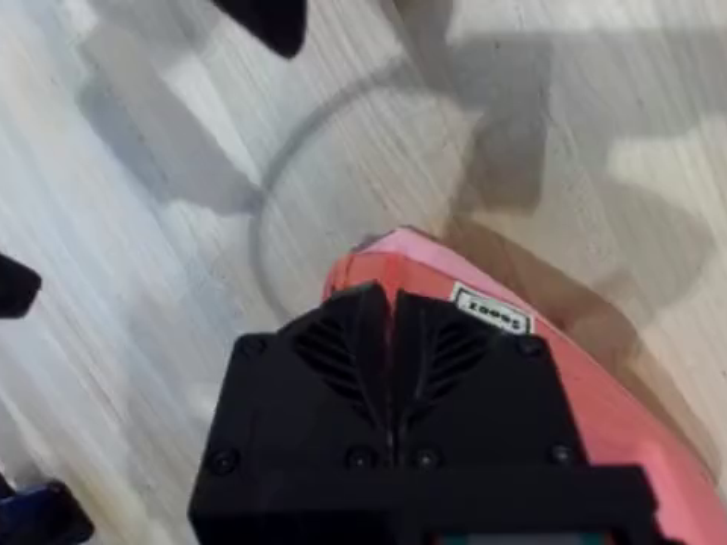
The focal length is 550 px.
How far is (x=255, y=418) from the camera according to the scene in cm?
14.1

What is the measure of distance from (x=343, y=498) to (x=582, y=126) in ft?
0.612

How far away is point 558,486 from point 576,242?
0.155m

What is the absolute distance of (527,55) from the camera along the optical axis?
226mm

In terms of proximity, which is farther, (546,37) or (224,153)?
(224,153)

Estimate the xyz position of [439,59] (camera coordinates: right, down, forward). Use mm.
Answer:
(33, -91, 234)

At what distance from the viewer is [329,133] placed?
0.255 metres

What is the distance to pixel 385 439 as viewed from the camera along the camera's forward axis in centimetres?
13.5

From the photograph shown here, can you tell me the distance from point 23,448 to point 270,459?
1.032ft

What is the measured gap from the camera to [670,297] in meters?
0.247

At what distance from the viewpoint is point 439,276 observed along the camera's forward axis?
235 mm

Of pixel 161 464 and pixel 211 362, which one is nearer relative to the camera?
pixel 211 362

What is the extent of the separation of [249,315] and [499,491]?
8.02 inches

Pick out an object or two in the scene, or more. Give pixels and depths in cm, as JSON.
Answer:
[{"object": "pink fabric", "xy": [608, 409], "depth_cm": 22.2}]

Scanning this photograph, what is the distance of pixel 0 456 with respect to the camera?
37.2cm

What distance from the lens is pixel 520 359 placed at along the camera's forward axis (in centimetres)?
15.7

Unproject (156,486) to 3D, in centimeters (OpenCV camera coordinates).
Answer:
(-12.8, 13.4, 35.3)
